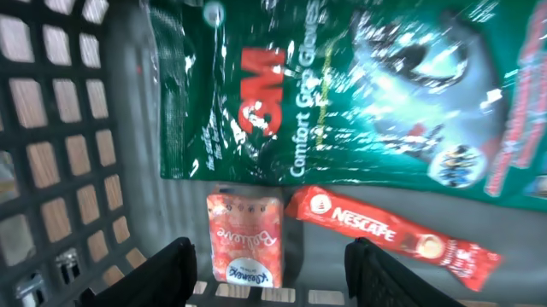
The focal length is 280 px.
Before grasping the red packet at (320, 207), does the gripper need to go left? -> No.
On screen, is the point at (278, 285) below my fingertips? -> Yes.
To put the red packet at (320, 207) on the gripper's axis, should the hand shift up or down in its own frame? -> Down.
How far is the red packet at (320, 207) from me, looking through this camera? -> 20.5 centimeters.
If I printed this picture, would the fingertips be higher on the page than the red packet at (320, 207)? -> No.
